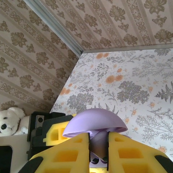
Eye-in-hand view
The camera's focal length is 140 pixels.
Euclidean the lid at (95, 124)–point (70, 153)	0.026 m.
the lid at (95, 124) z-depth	0.090 m.
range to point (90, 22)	0.640 m.
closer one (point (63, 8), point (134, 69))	Point (134, 69).
